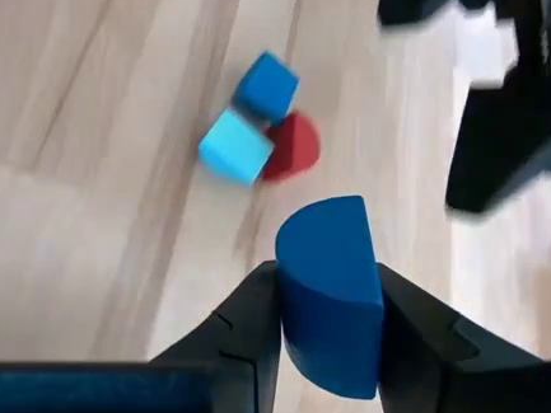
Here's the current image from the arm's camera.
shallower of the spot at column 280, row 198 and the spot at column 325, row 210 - The spot at column 325, row 210.
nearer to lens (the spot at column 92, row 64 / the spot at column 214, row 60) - The spot at column 92, row 64.
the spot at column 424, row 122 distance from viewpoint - 36.9 cm.
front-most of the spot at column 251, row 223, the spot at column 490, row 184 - The spot at column 490, row 184.
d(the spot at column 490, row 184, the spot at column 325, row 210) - 5.6 cm.
